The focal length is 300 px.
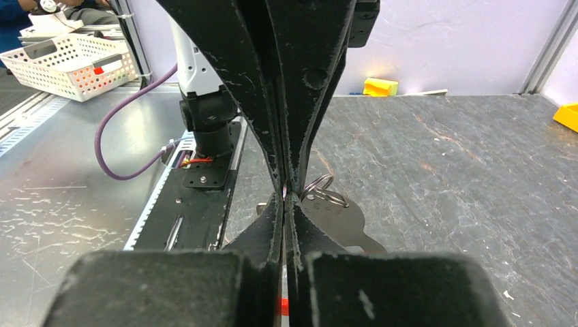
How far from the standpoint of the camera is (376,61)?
754 millimetres

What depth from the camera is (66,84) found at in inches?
27.66

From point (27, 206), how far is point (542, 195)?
0.817 meters

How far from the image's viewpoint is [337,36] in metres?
0.079

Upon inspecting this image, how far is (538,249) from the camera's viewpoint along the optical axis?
1.270 feet

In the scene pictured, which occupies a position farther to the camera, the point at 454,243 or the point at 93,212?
the point at 93,212

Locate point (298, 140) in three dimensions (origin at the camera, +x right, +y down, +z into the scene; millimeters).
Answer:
(5, -10, 122)

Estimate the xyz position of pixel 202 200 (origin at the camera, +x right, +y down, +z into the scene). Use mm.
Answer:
(-134, 57, 467)

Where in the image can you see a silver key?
(343,222)

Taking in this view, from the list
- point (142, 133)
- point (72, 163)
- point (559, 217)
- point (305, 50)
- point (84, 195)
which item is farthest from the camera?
point (142, 133)

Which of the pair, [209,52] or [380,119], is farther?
[380,119]

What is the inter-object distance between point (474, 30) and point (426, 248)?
588 millimetres

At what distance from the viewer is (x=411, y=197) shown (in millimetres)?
465

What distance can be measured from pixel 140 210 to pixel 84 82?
1.519ft

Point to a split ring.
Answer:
(319, 187)

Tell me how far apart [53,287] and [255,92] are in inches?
16.29

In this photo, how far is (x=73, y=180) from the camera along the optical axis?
509 millimetres

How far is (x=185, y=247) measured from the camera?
0.401 m

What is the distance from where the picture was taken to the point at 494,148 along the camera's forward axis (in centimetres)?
55.5
